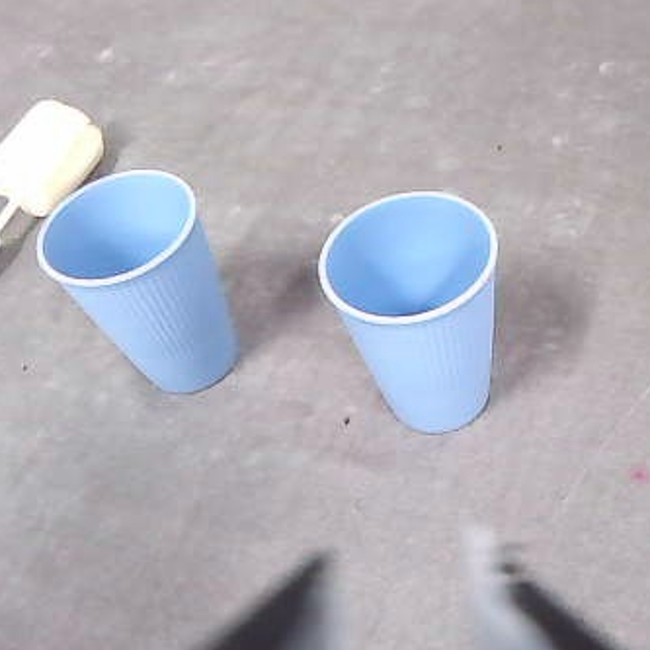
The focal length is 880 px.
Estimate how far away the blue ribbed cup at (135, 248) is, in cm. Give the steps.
True size ≈ 12.0 cm
Endpoints: (79, 189), (237, 354)
Size in the image = √((237 − 79)² + (354 − 189)²) = 228 px
Distance from the camera = focal length × true size / size in the image = 880 × 12.0 / 228 = 46.3 cm
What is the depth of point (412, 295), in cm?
46.2
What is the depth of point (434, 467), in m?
0.456
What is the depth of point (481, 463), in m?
0.453
